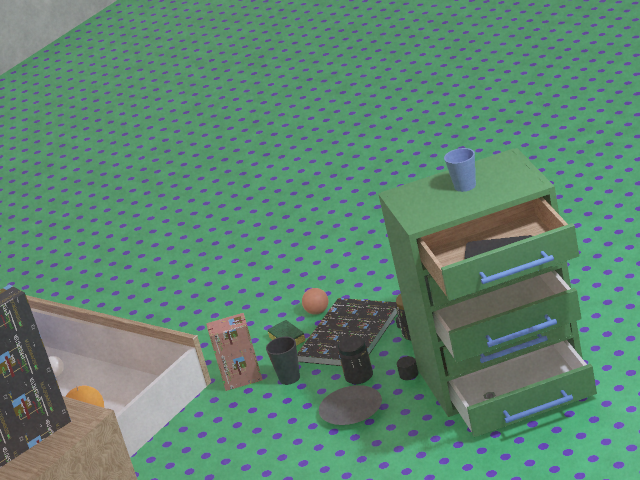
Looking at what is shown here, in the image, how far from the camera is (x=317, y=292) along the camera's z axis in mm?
4063

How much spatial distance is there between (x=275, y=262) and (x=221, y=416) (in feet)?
2.201

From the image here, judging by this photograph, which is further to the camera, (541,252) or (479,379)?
(479,379)

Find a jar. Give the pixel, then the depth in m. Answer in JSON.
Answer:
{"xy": [355, 360], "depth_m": 3.755}

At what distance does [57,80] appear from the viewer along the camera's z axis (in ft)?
19.032

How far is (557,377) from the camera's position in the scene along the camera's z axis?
11.482 ft

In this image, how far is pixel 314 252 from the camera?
436.4cm

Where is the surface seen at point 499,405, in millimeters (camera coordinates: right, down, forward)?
(384, 354, 3486)

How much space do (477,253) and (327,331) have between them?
67.2 centimetres

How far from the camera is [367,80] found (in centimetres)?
523.7

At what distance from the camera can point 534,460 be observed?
11.221 ft

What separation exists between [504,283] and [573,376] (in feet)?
0.828

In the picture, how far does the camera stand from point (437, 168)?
462.3 cm

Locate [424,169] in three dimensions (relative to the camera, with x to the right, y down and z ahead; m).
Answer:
(0.297, -0.200, 4.634)

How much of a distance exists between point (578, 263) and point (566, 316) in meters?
0.599

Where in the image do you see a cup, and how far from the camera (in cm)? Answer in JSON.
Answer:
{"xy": [284, 359], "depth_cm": 380.9}

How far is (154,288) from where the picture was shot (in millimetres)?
4381

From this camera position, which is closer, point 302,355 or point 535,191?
point 535,191

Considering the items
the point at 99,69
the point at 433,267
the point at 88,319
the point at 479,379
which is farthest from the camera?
the point at 99,69
